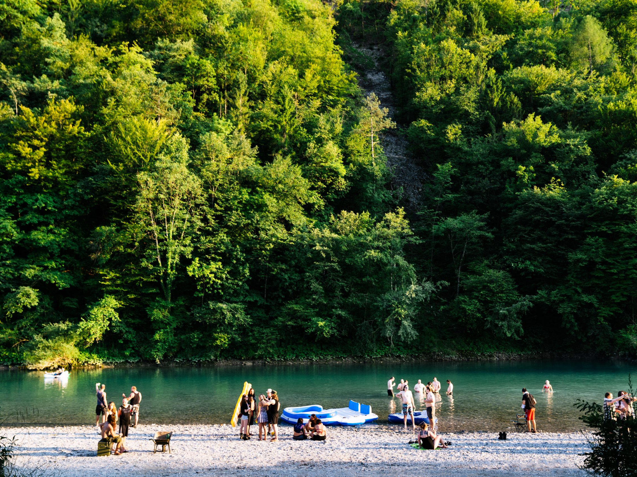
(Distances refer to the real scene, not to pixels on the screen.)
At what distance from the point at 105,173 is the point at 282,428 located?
2650cm

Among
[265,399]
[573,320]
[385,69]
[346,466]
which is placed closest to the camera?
[346,466]

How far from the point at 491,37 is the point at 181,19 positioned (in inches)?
1383

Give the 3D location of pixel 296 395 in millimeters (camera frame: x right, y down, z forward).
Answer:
(-1043, 7595, 22532)

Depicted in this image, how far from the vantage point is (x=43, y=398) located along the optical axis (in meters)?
22.3

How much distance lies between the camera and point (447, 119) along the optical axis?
48.8m

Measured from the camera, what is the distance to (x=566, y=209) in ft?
116

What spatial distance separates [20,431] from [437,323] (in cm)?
2824

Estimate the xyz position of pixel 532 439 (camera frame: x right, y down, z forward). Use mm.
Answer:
(6941, 6525, 15049)

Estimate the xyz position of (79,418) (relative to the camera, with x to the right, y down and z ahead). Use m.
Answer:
(-9.64, 7.27, 18.93)

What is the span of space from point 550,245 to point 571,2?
45.9 meters

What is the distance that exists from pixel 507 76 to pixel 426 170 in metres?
12.7

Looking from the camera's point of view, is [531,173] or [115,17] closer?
[531,173]

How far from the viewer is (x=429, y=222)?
133 ft

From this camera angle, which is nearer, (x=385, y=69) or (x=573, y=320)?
(x=573, y=320)

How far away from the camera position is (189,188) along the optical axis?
34.4 m

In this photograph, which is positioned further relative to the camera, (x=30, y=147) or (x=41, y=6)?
(x=41, y=6)

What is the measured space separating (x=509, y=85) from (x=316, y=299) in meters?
31.3

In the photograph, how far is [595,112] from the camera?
136 ft

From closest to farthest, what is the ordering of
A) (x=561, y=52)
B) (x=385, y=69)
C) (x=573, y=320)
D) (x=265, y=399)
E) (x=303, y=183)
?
(x=265, y=399) → (x=573, y=320) → (x=303, y=183) → (x=561, y=52) → (x=385, y=69)

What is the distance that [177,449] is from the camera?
13949 millimetres

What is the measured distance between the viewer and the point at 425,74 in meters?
51.0

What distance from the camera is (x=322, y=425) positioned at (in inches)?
605
